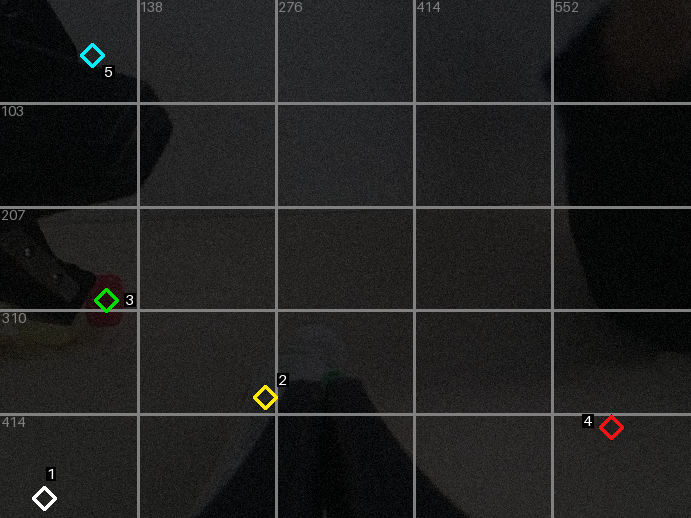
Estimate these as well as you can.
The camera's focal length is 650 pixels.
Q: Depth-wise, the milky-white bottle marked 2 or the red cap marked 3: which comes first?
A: Pretty sure it's the milky-white bottle.
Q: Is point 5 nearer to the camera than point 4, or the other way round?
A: Looks like point 4.
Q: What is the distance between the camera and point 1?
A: Looks like 14.7 in.
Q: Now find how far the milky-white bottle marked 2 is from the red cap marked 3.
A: Roughly 7.9 in in a straight line.
